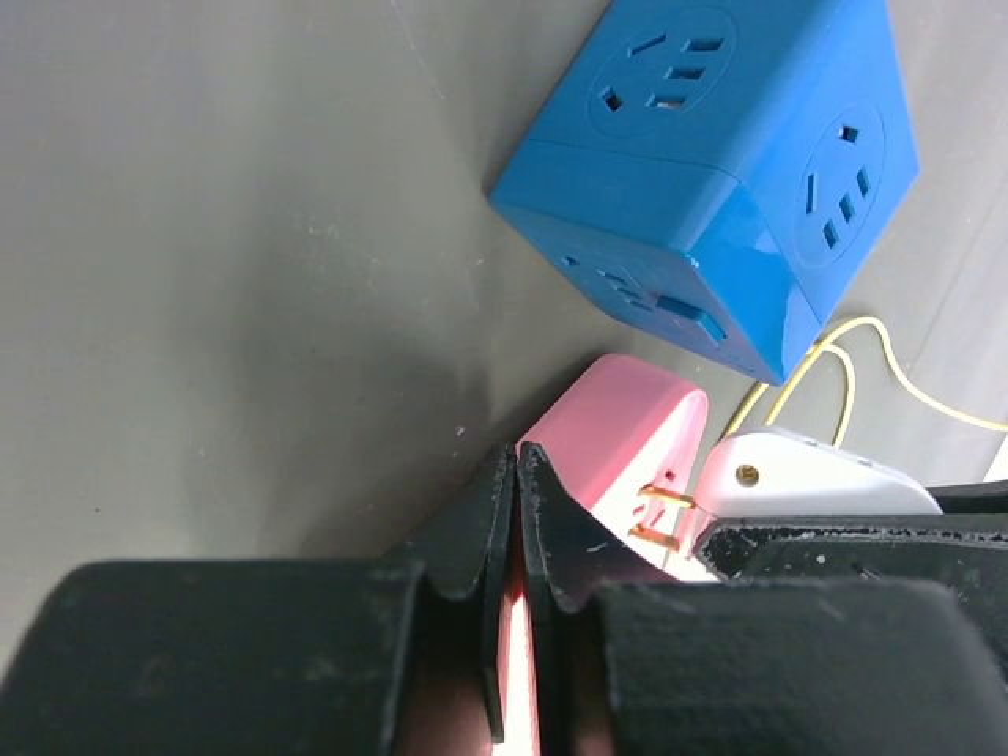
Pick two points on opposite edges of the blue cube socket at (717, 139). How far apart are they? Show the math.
Physical size: about 7.6 cm
Edges: (579, 54), (877, 238)
Size in the image = sqrt((877 - 579)^2 + (238 - 54)^2) = 350 px
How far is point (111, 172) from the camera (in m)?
0.10
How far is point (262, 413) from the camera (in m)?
0.13
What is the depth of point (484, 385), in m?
0.16
